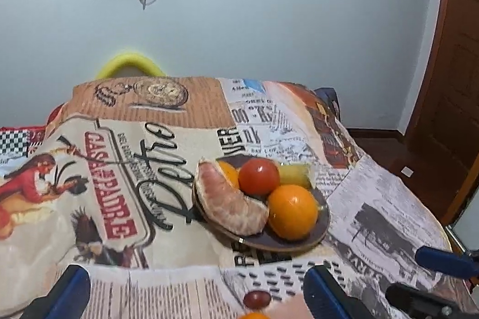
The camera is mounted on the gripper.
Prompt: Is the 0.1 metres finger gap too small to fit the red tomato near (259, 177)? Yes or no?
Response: no

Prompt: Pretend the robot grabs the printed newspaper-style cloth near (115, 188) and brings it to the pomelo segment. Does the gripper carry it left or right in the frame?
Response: right

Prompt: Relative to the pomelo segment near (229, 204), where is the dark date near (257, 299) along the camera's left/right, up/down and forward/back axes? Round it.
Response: right 0.02 metres; down 0.09 metres; back 0.05 metres

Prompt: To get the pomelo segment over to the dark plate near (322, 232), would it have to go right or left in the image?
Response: right

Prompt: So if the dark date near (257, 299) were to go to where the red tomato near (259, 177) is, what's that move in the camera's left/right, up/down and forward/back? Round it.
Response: right 0.01 metres; up 0.12 metres; forward 0.06 metres

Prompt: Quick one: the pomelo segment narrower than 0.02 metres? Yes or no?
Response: no

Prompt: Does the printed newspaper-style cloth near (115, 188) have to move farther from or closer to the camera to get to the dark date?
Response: closer

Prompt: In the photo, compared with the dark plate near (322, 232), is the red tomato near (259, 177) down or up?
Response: up

